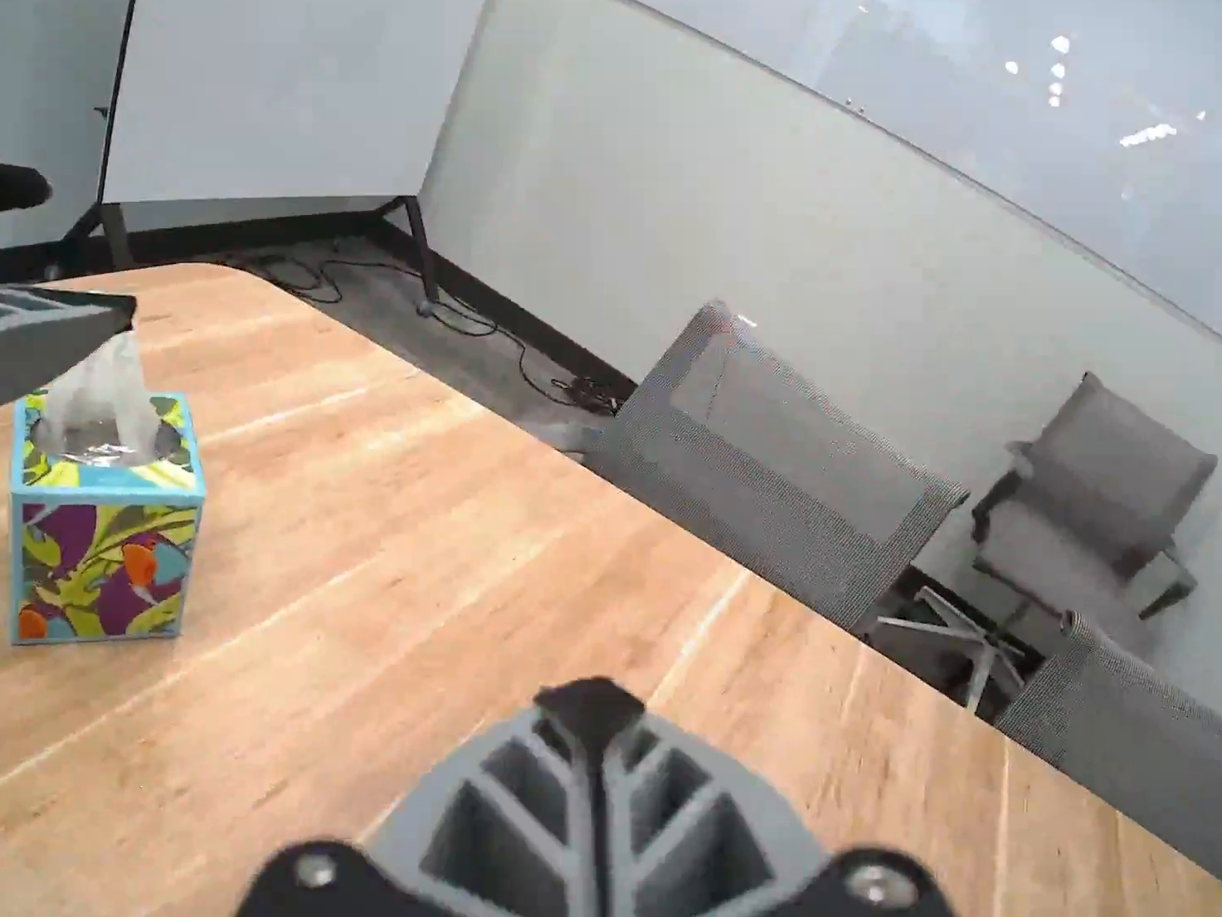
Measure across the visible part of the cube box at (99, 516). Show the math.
Physical size ~ 10.8 cm
Edges: (11, 516), (201, 517)
Size in the image = sqrt((201 - 11)**2 + (517 - 516)**2) = 190 px
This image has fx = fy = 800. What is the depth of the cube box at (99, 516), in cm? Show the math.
Depth = focal length * physical size / size in the image = 800 * 10.8 / 190 = 45.5 cm
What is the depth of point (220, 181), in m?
2.092
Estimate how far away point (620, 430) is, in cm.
119.5
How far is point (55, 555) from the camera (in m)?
0.456
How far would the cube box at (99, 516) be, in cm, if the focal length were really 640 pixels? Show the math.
Depth = focal length * physical size / size in the image = 640 * 10.8 / 190 = 36.4 cm
